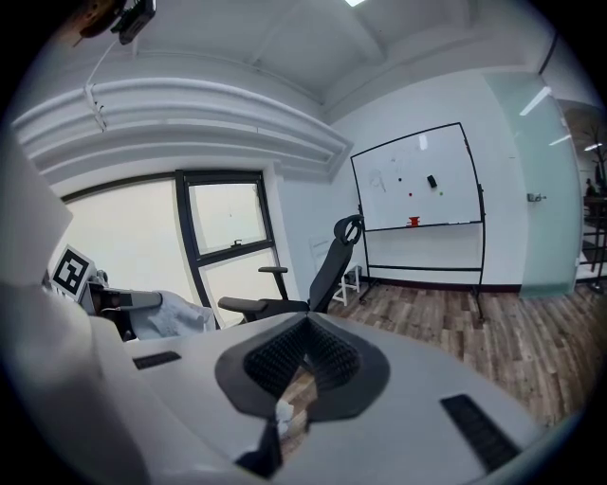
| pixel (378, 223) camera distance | 1.46 m |
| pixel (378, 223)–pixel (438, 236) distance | 0.69 m |
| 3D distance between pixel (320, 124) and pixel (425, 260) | 1.88 m |
